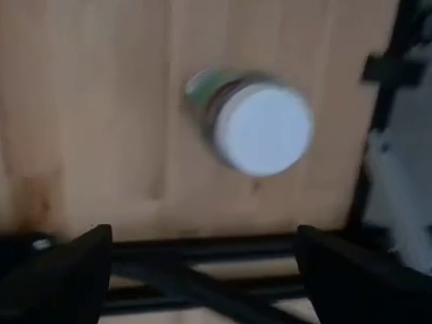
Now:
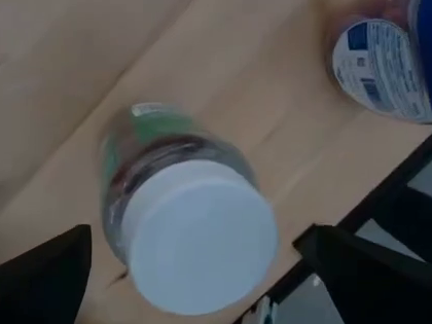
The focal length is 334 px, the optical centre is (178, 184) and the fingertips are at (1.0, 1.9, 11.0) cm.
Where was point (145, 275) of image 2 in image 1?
[250, 165]
